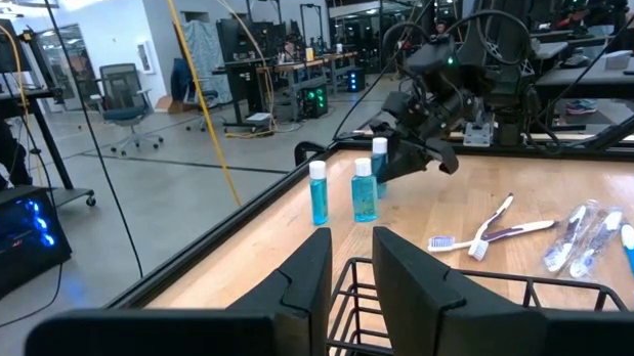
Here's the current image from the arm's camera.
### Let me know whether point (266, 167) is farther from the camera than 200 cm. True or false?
True.

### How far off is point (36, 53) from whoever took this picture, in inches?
Close to 91.9 in.

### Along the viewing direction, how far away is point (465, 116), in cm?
I'd estimate 50.9 cm.

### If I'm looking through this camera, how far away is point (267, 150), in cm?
Estimated at 380.2 cm.

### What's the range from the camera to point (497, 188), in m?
Roughly 0.527 m.

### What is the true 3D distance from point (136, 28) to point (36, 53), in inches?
About 140.7 in apart.

